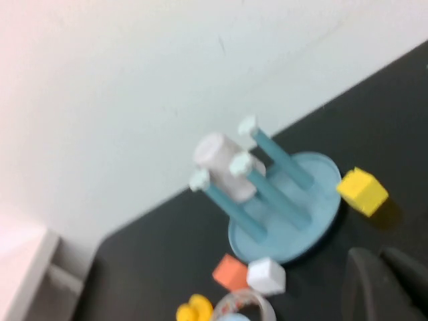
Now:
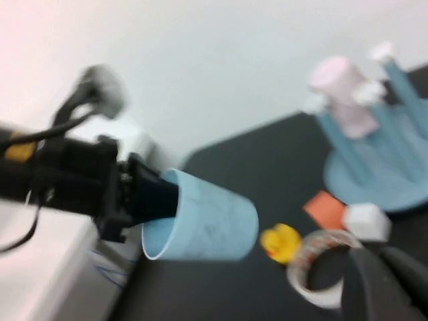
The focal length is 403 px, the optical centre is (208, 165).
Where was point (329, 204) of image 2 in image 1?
[233, 266]
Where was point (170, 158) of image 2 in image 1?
[82, 249]
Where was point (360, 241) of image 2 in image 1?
[264, 296]
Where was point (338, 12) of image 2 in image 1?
[209, 91]
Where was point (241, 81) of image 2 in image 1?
[137, 162]
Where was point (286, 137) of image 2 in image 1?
[189, 208]
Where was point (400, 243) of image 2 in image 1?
[299, 291]
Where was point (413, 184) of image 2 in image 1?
[299, 233]
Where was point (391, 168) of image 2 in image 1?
[279, 221]
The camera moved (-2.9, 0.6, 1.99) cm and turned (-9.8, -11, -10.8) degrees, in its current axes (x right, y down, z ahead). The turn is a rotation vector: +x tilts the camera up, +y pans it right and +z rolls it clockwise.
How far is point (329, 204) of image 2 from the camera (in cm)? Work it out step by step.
In image 1: (233, 266)
Lens distortion: small
Without the rotation = (233, 266) rotated by (9.8, 11, 10.8) degrees = (297, 207)
Parallax in x = 297 − 329 = -32 px
Pixels from centre = 297 − 208 = 89 px
Depth = (focal length × move right − pixels from centre × move ahead) / parallax = (403 × (-2.9) − 89 × 1.99) / (-32) = (-1168.7 − 177.11) / (-32) = -1345.81 / (-32) = 42.1 cm
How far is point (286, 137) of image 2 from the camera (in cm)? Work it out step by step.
In image 1: (189, 208)
Lens distortion: small
Without the rotation = (189, 208) rotated by (9.8, 11, 10.8) degrees = (265, 142)
Parallax in x = 265 − 286 = -21 px
Pixels from centre = 265 − 208 = 57 px
Depth = (focal length × move right − pixels from centre × move ahead) / parallax = (403 × (-2.9) − 57 × 1.99) / (-21) = (-1168.7 − 113.43) / (-21) = -1282.13 / (-21) = 61.1 cm
